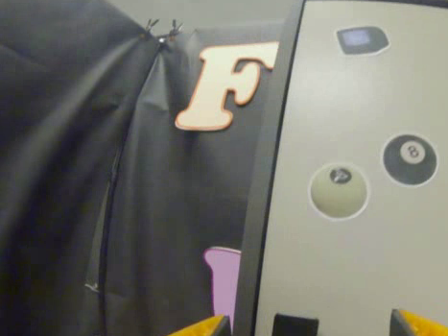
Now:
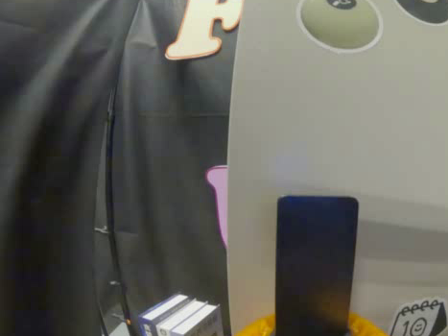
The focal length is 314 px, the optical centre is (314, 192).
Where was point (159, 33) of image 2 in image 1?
[172, 96]
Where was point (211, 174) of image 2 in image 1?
[209, 254]
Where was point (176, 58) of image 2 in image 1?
[185, 127]
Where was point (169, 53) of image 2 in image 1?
[179, 121]
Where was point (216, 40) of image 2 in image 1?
[227, 114]
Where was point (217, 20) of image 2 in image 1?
[230, 91]
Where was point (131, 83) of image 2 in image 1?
[138, 145]
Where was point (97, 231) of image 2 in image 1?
[87, 288]
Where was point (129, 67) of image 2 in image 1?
[138, 128]
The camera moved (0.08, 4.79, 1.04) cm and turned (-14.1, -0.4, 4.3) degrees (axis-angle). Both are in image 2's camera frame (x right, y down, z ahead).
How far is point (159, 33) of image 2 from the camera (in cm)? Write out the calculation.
Match in image 1: (172, 96)
Lens distortion: too large to triangulate
Depth ≈ 67.8 cm
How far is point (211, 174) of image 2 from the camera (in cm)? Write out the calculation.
Match in image 1: (209, 254)
Lens distortion: too large to triangulate
Depth ≈ 68.7 cm
